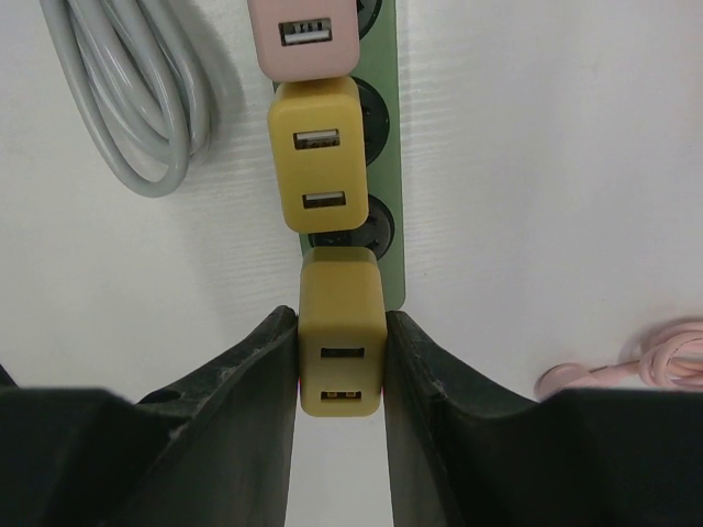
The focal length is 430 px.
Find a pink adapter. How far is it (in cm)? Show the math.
Position in the image: (305, 38)
Edges: (255, 41), (358, 41)
Apparent size = 358 − 255 = 103 px
Actual size ≈ 2.5 cm
Depth = focal length × actual size ÷ apparent size = 430 × 2.5 ÷ 103 = 10.4 cm
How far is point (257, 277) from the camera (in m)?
0.228
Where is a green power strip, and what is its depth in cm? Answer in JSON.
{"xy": [375, 74], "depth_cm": 15.3}
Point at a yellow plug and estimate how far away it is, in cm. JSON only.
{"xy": [343, 332], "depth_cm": 12.2}
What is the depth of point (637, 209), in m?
0.221
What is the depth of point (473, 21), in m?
0.172
